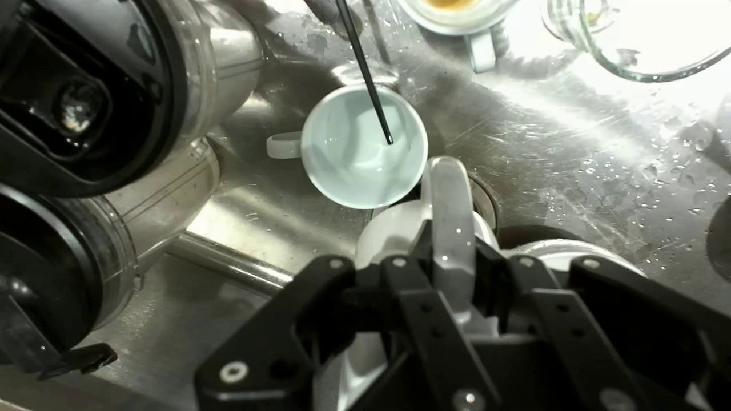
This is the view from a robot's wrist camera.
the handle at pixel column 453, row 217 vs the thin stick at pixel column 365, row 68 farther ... the thin stick
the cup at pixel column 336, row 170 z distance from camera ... 32.6 cm
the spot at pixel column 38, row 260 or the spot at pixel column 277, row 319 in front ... the spot at pixel column 277, row 319
